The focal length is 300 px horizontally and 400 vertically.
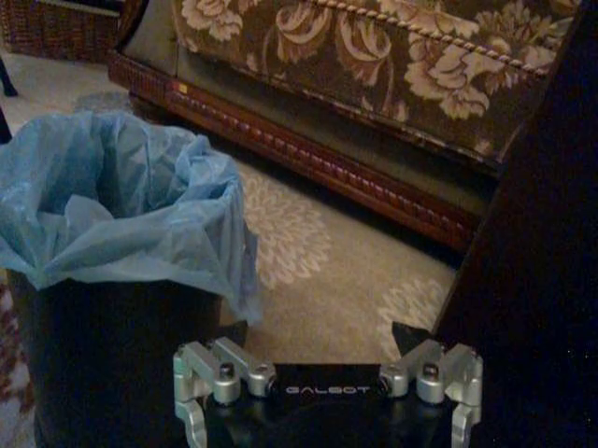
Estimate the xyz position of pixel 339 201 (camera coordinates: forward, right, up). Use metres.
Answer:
(1.042, 0.128, 0.075)

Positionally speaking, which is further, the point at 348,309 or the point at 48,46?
the point at 48,46

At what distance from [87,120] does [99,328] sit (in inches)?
7.39

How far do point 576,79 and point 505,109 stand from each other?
0.293 m

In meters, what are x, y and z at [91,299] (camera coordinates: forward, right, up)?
(0.278, -0.195, -0.048)

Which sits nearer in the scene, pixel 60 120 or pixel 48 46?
pixel 60 120

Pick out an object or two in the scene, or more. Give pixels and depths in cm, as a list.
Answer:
- trash bin (104,364): 30.7 cm

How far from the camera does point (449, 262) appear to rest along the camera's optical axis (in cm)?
94.2

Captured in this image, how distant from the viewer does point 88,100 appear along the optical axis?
110.5 centimetres

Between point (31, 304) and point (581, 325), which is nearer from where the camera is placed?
point (31, 304)

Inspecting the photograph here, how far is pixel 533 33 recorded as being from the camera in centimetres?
107.6

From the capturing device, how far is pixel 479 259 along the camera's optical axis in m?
0.475

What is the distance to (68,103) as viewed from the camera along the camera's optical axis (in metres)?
1.051

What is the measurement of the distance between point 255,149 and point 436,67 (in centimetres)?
53.6

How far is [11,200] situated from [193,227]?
0.147m

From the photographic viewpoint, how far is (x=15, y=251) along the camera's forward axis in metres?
0.253

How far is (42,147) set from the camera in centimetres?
30.1

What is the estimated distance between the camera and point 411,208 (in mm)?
847
